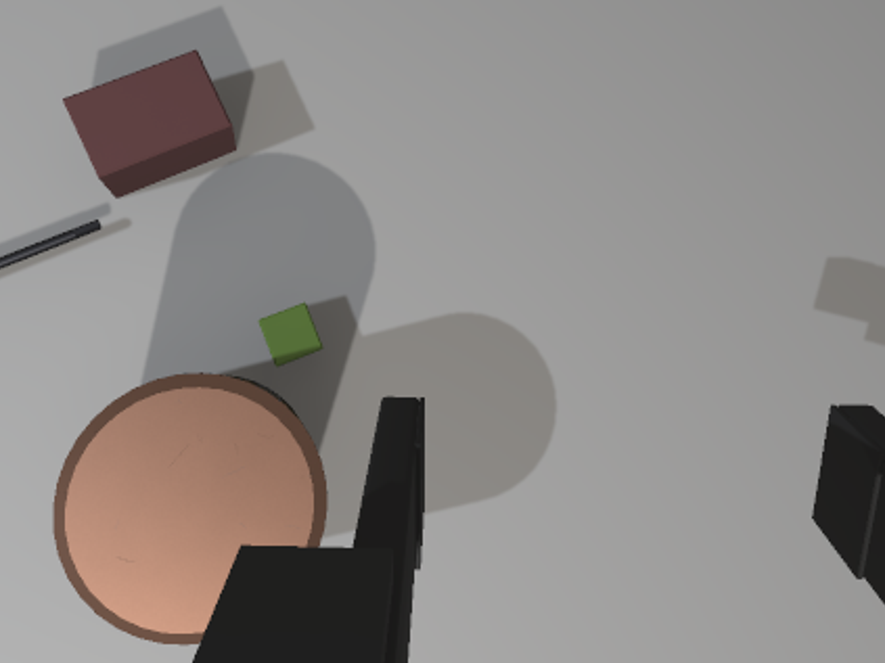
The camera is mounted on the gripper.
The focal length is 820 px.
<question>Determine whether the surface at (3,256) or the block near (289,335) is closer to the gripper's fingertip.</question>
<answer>The block near (289,335).</answer>
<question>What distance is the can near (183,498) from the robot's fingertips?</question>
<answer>About 13.8 cm.</answer>
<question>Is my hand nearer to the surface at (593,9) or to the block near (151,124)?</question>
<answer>The block near (151,124).</answer>
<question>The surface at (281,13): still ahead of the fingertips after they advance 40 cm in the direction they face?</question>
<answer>No.</answer>
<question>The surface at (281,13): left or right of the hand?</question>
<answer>Left.</answer>
